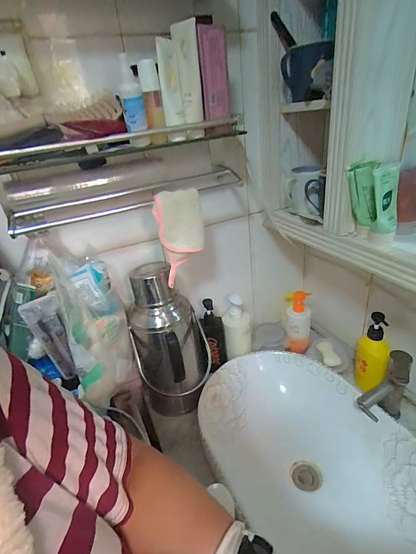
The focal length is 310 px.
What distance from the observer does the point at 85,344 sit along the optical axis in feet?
2.151

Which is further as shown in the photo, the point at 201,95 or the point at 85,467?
the point at 201,95

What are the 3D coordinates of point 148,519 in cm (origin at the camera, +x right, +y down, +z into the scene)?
(-5.8, 23.7, 30.0)

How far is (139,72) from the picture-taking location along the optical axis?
540 mm

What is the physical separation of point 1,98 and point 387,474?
103.1cm

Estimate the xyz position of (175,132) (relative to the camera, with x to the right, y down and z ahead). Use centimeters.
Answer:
(-5.9, -26.3, 56.1)

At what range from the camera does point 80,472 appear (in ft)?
0.851

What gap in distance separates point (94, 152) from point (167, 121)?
141 millimetres

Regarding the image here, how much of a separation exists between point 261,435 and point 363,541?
0.278m

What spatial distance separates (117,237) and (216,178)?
0.899 ft

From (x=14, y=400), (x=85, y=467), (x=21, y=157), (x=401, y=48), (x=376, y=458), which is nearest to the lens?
(x=14, y=400)

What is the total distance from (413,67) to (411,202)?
0.250 metres

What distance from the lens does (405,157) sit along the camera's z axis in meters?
0.528

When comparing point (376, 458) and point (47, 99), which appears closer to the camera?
point (47, 99)

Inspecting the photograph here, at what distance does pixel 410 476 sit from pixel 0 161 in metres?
0.944

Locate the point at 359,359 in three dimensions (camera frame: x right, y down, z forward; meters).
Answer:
(0.399, 0.217, 0.810)

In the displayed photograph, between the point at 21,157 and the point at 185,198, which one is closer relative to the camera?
the point at 21,157

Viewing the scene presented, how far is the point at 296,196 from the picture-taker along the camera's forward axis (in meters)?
0.752

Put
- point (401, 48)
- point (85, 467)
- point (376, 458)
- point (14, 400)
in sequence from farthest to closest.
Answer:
point (376, 458) → point (401, 48) → point (85, 467) → point (14, 400)

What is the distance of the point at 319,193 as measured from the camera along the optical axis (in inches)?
28.01

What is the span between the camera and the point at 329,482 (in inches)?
27.79

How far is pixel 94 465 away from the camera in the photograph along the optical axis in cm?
27.0

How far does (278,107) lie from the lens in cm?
75.0
